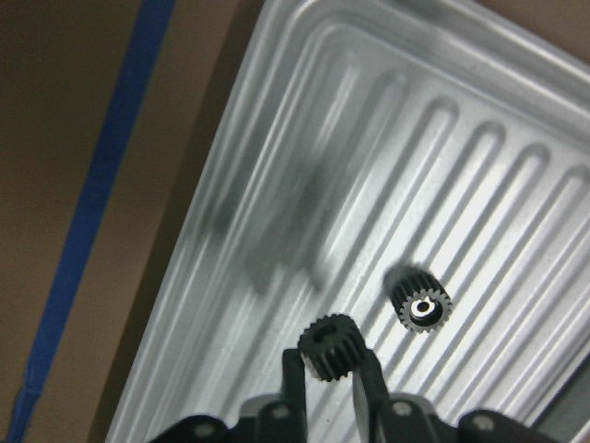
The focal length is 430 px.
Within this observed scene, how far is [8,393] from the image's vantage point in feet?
0.625

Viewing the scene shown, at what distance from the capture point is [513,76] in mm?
151

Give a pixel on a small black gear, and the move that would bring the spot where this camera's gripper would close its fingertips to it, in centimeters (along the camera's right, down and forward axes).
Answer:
(330,345), offset (0.0, -1.5, -1.2)

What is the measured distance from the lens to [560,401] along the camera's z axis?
0.664 ft

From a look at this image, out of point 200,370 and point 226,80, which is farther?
point 200,370

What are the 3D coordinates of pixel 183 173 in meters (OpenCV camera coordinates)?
(-0.042, -0.018, 0.160)

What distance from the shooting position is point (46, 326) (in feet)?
0.589

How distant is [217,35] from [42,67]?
0.198 ft

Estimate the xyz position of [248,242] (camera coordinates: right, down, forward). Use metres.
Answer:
(-0.019, 0.008, 0.168)

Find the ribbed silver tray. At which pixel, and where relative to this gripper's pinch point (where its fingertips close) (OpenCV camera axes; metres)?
(276, 165), offset (-0.019, -0.078, -0.002)

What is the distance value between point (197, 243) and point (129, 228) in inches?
1.06

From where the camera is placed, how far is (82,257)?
17.0 centimetres

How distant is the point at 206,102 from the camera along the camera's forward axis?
15.1 cm

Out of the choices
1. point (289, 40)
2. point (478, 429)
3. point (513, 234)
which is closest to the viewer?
point (478, 429)

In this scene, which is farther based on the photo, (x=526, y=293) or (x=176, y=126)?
(x=526, y=293)

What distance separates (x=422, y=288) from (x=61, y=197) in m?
0.142

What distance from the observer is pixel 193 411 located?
7.72 inches

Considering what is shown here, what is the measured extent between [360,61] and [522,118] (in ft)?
0.208

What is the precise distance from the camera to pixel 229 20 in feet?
0.467
